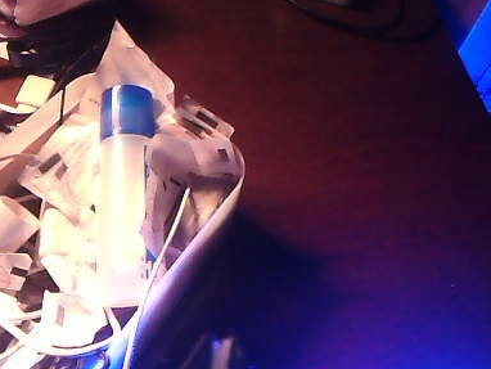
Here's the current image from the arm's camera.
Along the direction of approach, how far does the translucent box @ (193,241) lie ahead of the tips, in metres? 0.225 metres more.
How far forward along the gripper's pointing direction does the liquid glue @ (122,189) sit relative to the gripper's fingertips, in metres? Around 0.257 metres to go.
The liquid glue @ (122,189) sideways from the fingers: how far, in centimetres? Something like 9.8 centimetres to the left.
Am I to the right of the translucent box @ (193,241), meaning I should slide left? Yes
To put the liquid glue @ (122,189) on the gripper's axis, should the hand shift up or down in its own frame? In the end effector's frame, pointing straight at the liquid glue @ (122,189) requires the gripper to move down.
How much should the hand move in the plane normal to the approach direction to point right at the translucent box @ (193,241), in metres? The gripper should go 0.047 metres to the left and 0.176 metres down.
